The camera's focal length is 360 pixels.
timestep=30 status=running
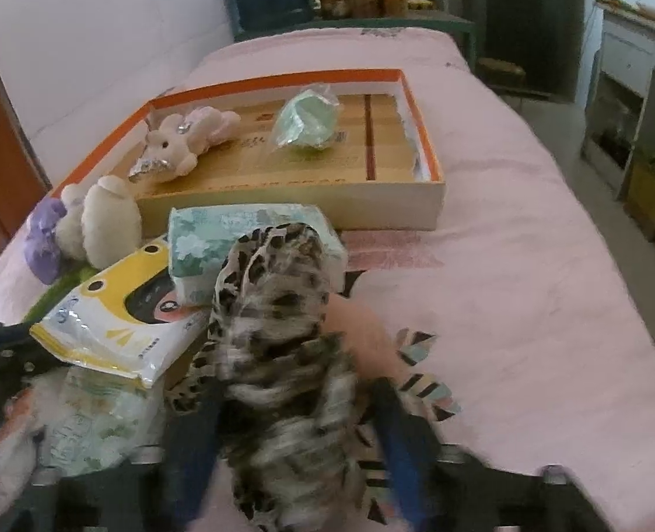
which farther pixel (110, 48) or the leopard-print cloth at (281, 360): Pixel (110, 48)
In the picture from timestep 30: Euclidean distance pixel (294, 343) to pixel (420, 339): 8 centimetres
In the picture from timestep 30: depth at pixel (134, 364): 12 centimetres
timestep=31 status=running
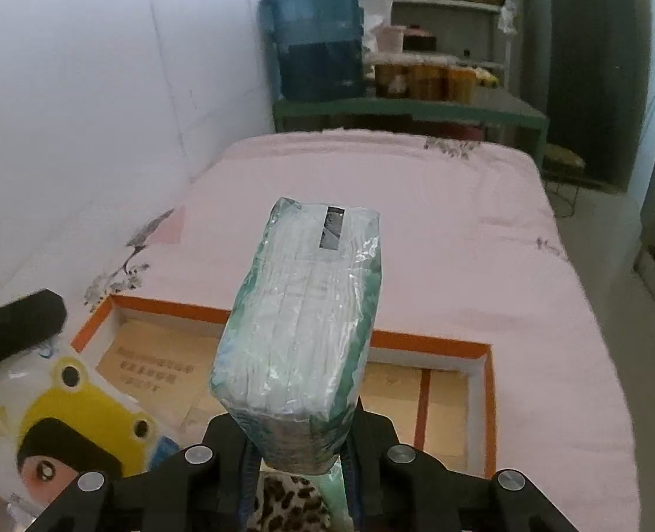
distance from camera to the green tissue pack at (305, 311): 7 centimetres
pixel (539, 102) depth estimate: 162 centimetres
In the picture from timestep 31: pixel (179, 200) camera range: 50 centimetres
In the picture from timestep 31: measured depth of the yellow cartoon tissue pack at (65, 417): 11 centimetres
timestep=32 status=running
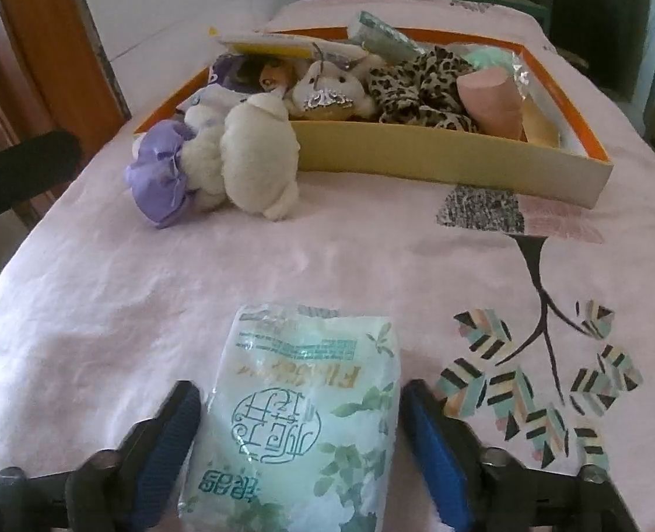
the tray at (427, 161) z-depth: 18 centimetres
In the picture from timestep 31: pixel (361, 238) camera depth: 8 centimetres
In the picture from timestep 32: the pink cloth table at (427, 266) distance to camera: 15 centimetres
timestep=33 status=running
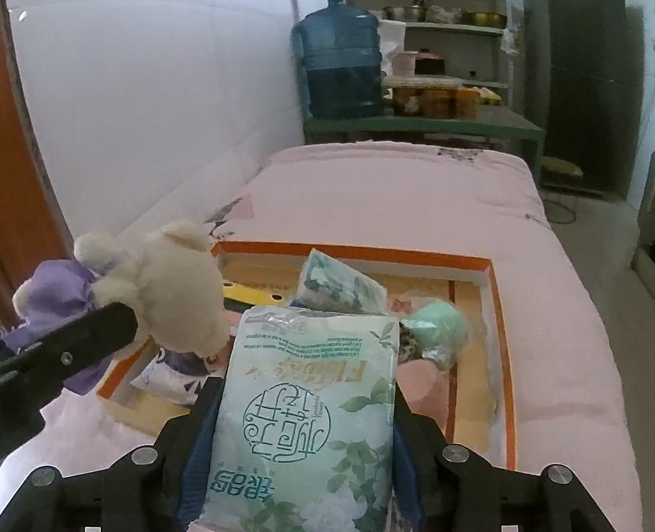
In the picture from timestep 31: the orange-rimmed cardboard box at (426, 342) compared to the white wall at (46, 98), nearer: The orange-rimmed cardboard box
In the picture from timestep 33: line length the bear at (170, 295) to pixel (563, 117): 228 centimetres
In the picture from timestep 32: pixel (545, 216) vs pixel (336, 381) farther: Pixel (545, 216)
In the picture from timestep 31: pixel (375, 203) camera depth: 43 centimetres
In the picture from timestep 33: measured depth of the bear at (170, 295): 14 centimetres
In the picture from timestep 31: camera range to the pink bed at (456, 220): 39 centimetres
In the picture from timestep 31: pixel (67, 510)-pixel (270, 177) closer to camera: Pixel (67, 510)
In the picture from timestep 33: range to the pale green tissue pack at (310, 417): 9 centimetres
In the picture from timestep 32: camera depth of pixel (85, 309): 15 centimetres
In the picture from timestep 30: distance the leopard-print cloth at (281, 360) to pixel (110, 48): 60 centimetres
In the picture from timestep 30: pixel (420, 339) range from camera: 16 centimetres
